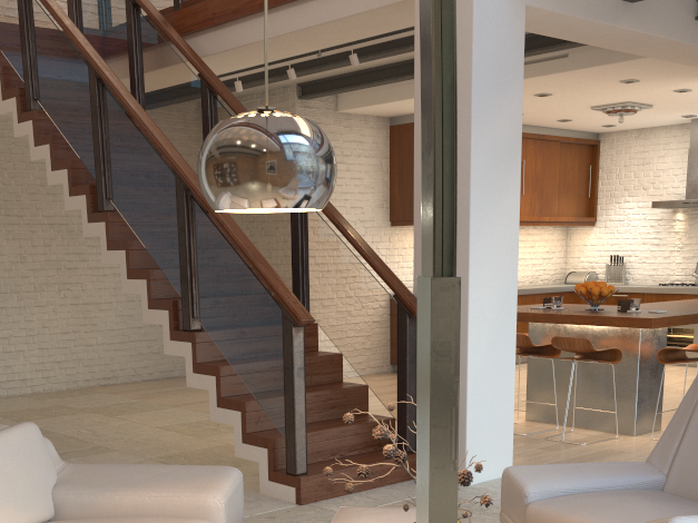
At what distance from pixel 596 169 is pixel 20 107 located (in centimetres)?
786

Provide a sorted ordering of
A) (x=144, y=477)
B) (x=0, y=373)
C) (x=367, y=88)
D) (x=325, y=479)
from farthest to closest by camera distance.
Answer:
1. (x=367, y=88)
2. (x=0, y=373)
3. (x=325, y=479)
4. (x=144, y=477)

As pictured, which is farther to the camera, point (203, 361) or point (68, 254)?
point (68, 254)

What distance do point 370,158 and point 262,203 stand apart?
8951 mm

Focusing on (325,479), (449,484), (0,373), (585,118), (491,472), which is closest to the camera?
(449,484)

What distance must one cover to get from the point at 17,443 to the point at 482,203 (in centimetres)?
312

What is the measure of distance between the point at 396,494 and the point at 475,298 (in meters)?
1.23

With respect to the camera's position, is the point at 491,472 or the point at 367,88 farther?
the point at 367,88

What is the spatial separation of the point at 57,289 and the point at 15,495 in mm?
7019

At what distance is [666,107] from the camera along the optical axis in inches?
430

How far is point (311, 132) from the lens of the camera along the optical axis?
2246mm

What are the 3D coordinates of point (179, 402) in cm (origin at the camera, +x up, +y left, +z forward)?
(-133, 163, 926)

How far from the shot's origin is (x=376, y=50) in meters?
8.32

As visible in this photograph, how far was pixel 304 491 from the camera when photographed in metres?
5.33

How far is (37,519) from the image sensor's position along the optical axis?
3557 millimetres

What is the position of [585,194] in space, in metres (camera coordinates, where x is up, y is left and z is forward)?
(0.83, -3.05, 13.13)

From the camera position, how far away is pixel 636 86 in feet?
31.1

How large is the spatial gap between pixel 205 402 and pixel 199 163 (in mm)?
7212

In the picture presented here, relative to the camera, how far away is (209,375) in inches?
234

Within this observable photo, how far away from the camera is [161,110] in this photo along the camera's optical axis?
7969 mm

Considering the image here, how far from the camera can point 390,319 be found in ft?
20.1

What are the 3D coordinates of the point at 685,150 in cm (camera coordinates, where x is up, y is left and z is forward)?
(127, -403, 1231)

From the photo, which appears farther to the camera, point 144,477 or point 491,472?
point 491,472
